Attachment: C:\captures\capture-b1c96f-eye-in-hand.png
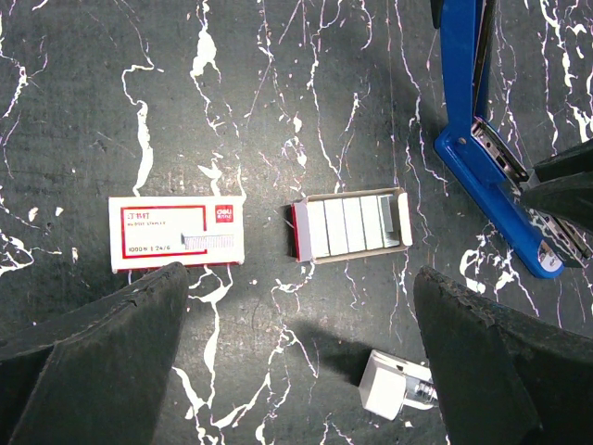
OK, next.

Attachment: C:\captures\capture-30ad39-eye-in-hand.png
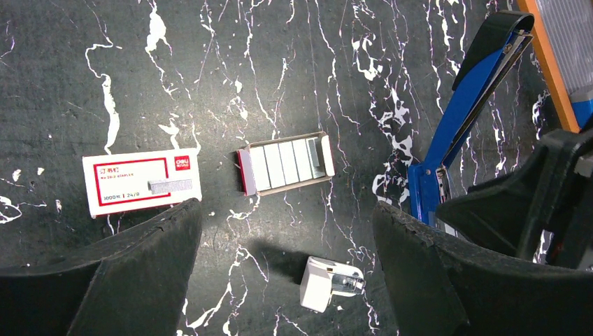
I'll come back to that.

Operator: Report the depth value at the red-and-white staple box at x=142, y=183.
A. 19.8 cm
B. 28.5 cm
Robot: A. 19.8 cm
